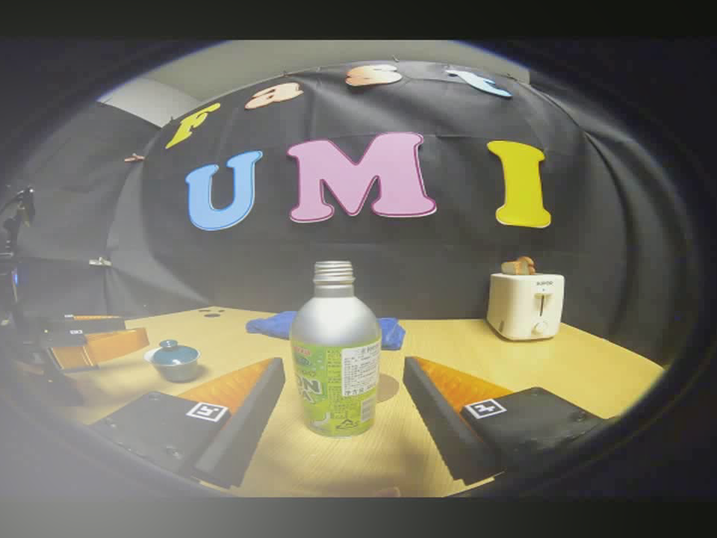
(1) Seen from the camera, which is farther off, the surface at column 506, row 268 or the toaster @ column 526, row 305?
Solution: The surface at column 506, row 268
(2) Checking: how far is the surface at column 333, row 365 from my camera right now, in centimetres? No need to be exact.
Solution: ~17 centimeters
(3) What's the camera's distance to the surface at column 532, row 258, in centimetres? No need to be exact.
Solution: ~58 centimeters
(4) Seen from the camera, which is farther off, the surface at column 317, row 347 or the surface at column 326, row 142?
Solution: The surface at column 326, row 142
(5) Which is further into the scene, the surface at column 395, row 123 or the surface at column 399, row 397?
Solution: The surface at column 395, row 123
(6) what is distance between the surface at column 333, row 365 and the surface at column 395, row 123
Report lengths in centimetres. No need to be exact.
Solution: ~71 centimeters
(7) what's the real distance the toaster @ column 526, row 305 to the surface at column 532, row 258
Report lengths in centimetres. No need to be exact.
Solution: ~26 centimeters
